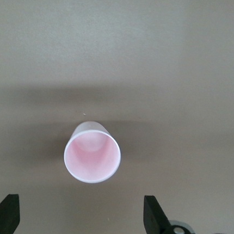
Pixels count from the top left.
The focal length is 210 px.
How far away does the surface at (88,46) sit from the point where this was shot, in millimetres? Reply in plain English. I'd estimate 323 millimetres.
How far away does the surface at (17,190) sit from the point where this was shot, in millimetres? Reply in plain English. I'd estimate 362 millimetres.
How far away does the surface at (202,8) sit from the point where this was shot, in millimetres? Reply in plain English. I'd estimate 338 millimetres.
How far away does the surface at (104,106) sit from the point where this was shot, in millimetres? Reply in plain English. I'd estimate 351 millimetres.
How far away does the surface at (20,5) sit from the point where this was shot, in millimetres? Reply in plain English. I'd estimate 292 millimetres.
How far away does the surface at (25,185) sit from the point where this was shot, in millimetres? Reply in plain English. I'd estimate 363 millimetres.
